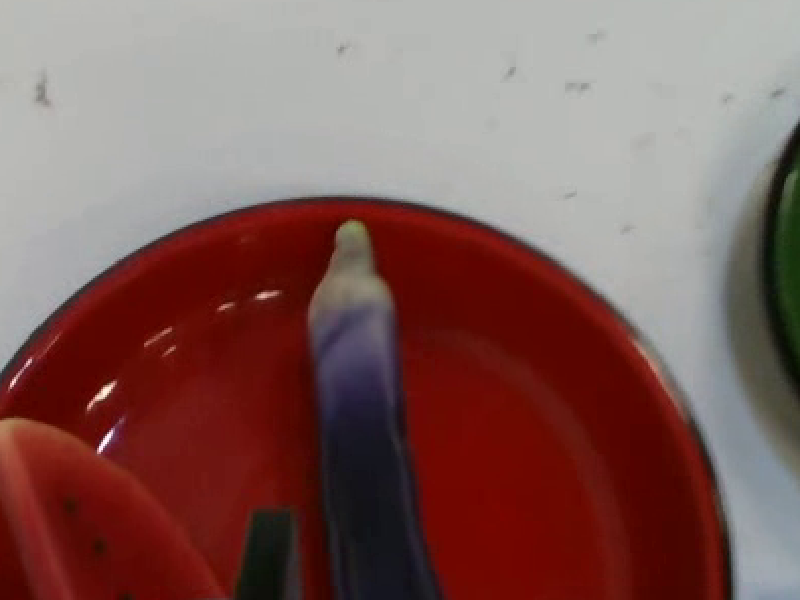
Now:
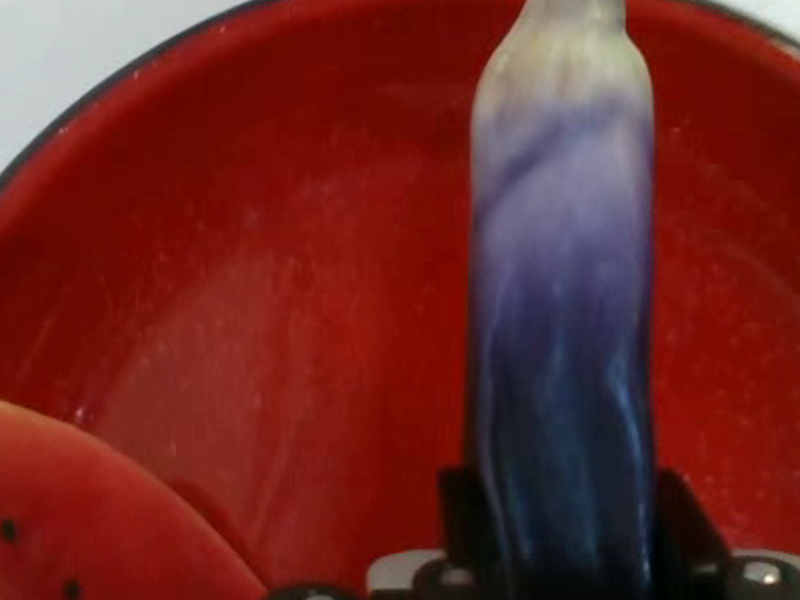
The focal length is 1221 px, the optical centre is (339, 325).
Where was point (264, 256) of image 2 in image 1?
[208, 379]
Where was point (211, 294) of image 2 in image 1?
[173, 404]
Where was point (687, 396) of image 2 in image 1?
[475, 465]
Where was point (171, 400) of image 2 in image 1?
[143, 472]
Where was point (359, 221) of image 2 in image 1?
[270, 357]
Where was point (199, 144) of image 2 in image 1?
[168, 307]
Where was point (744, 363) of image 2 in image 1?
[511, 444]
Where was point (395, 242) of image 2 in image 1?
[293, 370]
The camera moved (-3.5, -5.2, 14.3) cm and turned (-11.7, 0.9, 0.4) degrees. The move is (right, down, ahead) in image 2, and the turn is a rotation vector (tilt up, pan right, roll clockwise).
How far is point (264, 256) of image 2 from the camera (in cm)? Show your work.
In image 1: (208, 379)
Lens distortion: small
Corrected for the turn = (208, 379) rotated by (11.7, -0.9, -0.4) degrees = (186, 129)
Disparity in y = 129 − 256 = -127 px
Pixels from centre = 129 − 325 = -196 px
Depth = (focal length × move down − pixels from centre × move ahead) / disparity = (1221 × (-5.2) − (-196) × 14.3) / (-127) = (-6349.2 − (-2802.8)) / (-127) = -3546.4 / (-127) = 27.9 cm
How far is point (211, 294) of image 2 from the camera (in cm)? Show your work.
In image 1: (173, 404)
Lens distortion: small
Corrected for the turn = (173, 404) rotated by (11.7, -0.9, -0.4) degrees = (152, 155)
Disparity in y = 155 − 294 = -139 px
Pixels from centre = 155 − 325 = -170 px
Depth = (focal length × move down − pixels from centre × move ahead) / disparity = (1221 × (-5.2) − (-170) × 14.3) / (-139) = (-6349.2 − (-2431)) / (-139) = -3918.2 / (-139) = 28.2 cm
